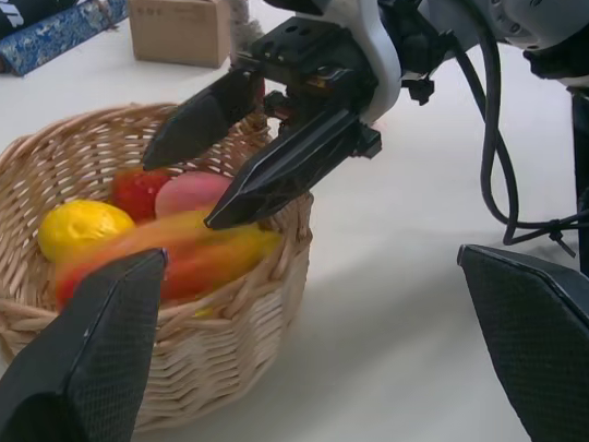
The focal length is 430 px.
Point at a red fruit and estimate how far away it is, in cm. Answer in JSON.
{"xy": [141, 191], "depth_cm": 31.5}
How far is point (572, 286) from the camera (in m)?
0.070
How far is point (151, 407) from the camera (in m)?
0.210
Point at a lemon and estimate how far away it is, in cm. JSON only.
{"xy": [83, 229], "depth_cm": 27.5}
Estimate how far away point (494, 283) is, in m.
0.088
